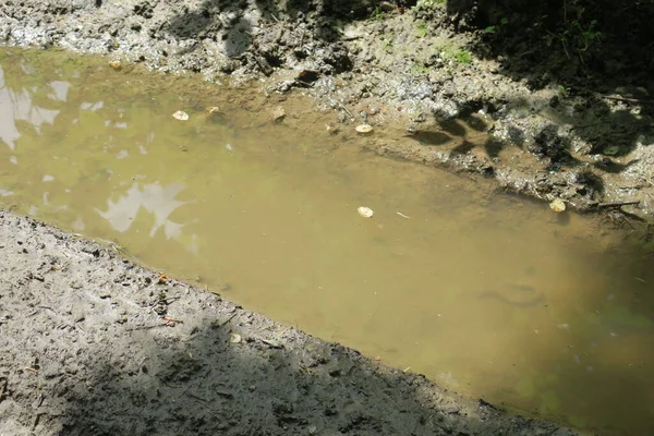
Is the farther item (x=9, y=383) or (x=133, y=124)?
(x=133, y=124)

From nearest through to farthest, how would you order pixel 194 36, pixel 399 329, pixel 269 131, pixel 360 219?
pixel 399 329
pixel 360 219
pixel 269 131
pixel 194 36

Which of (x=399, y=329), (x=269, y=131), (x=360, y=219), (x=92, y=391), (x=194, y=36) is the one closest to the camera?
(x=92, y=391)

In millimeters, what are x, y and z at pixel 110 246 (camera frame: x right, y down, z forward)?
(-1353, 181, 3533)

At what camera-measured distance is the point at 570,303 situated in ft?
10.9

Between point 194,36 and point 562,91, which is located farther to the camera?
point 194,36

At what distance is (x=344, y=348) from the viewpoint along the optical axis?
9.57ft

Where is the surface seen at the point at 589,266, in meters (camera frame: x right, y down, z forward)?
(1.64, 0.30, 3.53)

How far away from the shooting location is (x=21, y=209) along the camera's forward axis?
3773 mm

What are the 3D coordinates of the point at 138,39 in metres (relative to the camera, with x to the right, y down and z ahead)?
(-1.79, -1.69, 5.37)

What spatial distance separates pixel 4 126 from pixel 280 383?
3.31 metres

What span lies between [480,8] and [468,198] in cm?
183

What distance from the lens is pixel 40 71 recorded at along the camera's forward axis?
5133 millimetres

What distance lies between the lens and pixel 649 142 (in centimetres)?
409

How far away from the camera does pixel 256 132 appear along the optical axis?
175 inches

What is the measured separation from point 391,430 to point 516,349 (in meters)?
1.00

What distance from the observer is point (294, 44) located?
5016mm

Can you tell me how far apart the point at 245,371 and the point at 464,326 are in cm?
130

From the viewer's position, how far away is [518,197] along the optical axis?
3.99m

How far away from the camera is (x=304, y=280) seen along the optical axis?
3410 mm

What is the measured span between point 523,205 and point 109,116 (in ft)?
10.8

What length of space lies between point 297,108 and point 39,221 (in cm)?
214
